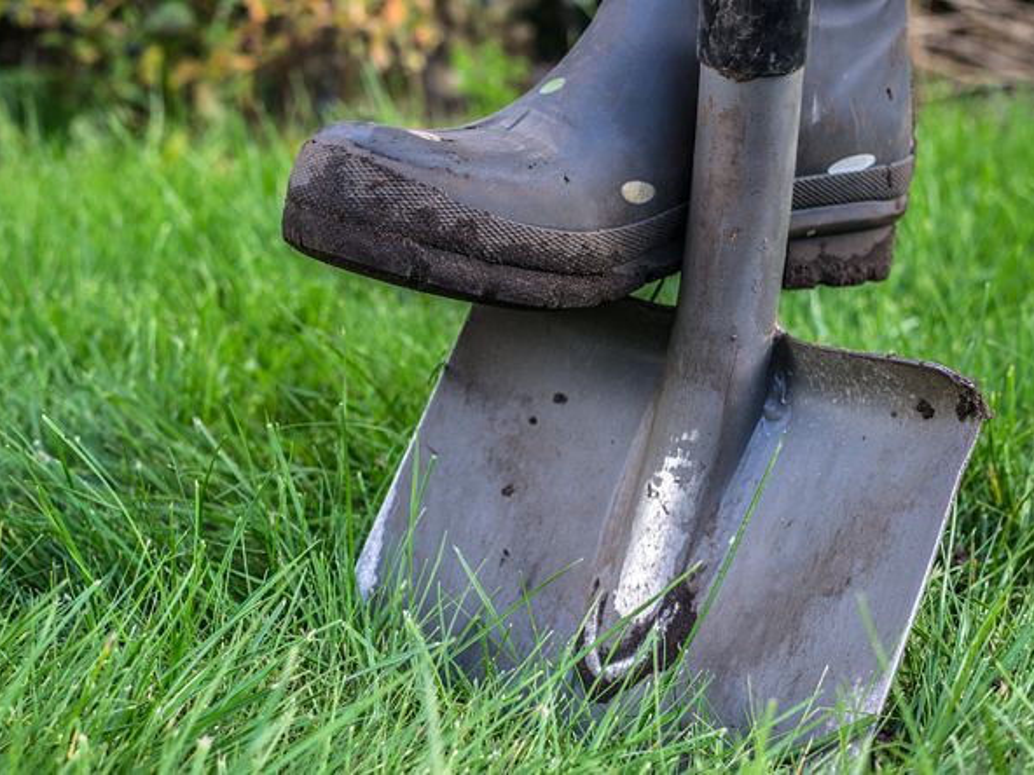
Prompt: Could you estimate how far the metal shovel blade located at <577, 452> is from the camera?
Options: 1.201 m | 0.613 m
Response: 0.613 m

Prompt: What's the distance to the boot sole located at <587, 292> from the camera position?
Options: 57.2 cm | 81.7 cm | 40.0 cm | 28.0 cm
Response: 57.2 cm

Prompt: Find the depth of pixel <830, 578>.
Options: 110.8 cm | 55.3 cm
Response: 55.3 cm

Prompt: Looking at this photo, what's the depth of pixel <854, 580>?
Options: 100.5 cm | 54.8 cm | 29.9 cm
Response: 54.8 cm

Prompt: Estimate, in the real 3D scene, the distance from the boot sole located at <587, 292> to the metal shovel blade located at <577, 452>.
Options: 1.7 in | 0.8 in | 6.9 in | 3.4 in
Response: 3.4 in

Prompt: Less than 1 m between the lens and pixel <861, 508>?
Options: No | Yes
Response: Yes

